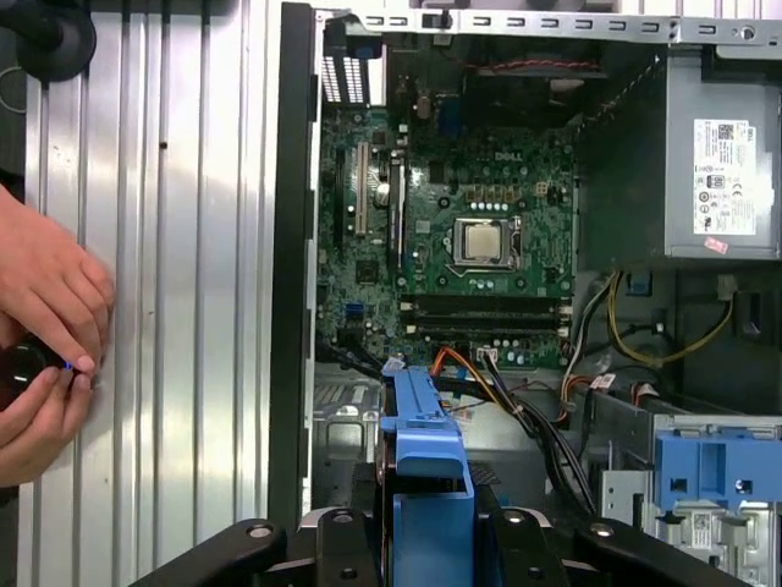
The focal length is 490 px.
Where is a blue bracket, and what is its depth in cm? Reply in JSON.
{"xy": [726, 467], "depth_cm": 30.8}
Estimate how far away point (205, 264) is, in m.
0.482
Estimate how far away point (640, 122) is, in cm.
36.0
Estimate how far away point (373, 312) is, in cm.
46.1
